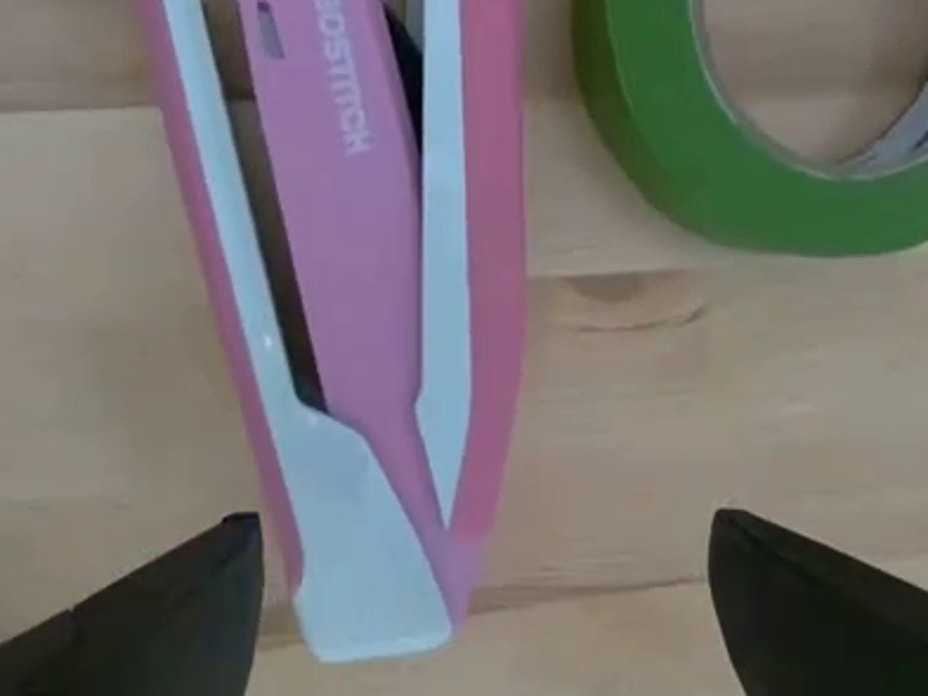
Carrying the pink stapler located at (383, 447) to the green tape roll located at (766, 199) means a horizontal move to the right in the frame.
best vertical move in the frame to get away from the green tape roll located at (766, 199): down
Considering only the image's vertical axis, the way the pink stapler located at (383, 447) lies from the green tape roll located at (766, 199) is down.
